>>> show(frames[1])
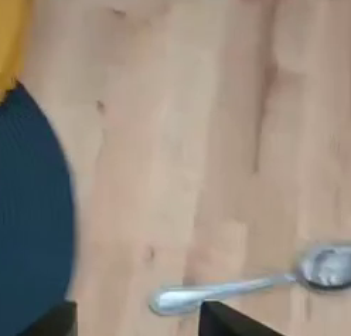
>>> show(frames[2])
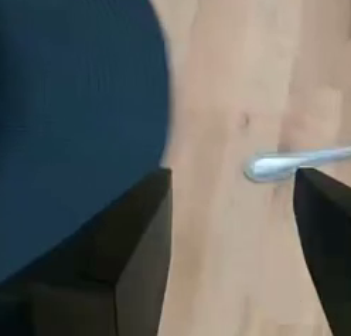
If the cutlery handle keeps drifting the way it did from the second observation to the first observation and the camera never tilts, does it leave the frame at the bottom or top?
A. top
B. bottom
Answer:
B
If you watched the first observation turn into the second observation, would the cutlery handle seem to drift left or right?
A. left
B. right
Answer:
B
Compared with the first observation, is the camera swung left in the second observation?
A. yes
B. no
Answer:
A
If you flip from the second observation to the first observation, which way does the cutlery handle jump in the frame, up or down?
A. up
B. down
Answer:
B
